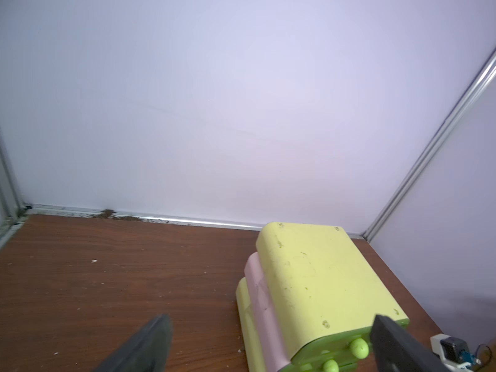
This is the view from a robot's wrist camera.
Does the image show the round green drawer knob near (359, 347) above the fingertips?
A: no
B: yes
A
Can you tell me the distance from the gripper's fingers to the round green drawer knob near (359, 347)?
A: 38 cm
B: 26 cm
B
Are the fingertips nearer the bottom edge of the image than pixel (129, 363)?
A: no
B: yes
A
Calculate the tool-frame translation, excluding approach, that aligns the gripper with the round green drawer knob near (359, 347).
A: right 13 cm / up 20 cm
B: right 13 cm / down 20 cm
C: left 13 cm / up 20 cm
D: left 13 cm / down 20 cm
B
